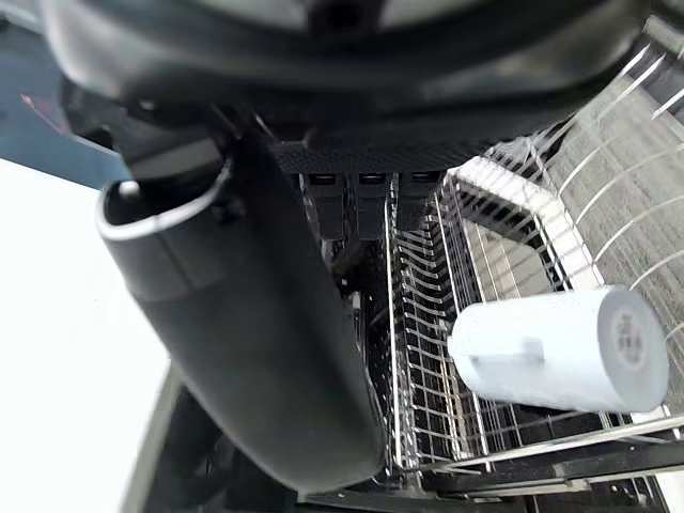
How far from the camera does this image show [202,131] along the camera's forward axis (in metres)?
0.047

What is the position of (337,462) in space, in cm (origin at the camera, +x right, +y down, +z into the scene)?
(-0.2, 4.8, 7.7)

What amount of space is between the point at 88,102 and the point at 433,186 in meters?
0.108

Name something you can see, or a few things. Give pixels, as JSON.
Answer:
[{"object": "cup", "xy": [556, 351]}]

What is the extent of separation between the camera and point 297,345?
0.202 feet

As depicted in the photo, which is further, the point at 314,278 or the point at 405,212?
the point at 405,212

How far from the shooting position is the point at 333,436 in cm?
7.4

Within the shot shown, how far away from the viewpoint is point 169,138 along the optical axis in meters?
0.047

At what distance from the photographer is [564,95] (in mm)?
51

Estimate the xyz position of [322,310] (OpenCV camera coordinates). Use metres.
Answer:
(-0.005, 0.010, 0.066)

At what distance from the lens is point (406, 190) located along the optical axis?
0.131 m

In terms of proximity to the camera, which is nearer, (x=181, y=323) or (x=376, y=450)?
(x=181, y=323)

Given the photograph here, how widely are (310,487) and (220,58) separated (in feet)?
0.297

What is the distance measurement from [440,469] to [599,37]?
13.03 inches

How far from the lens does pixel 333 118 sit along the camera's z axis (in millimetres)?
51

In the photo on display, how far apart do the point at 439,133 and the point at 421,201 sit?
0.086 m

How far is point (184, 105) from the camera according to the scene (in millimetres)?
45

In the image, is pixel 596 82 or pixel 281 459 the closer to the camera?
pixel 596 82
